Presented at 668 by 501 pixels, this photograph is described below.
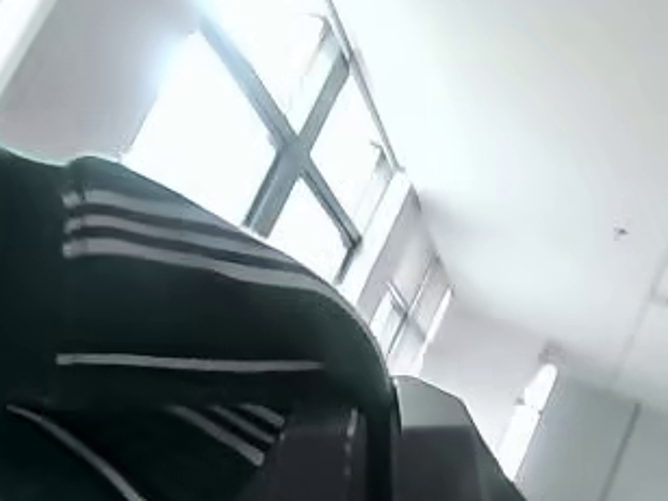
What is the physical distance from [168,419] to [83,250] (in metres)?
0.03

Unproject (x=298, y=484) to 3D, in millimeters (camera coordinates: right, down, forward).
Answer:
(-4, 25, 67)

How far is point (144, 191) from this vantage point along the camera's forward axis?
111mm

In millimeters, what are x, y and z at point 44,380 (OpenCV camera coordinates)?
(-44, 20, 101)

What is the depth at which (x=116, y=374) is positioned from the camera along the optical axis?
9.9 centimetres

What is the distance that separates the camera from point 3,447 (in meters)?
0.12

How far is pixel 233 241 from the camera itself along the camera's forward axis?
0.339 ft

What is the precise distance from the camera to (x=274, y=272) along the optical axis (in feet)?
0.32

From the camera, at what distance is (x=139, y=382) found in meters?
0.10

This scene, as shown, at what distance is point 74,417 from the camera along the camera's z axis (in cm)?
11.3

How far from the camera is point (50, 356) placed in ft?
0.33

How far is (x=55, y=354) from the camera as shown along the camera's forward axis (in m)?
0.10

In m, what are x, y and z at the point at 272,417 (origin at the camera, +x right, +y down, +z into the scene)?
(-0.009, 0.025, 0.097)
